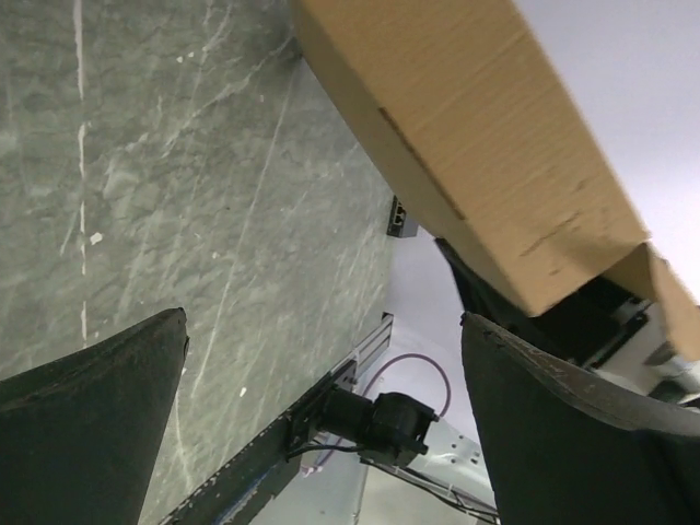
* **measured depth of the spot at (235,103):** 35.1 cm.
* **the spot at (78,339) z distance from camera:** 27.2 cm.
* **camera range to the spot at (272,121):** 40.0 cm.
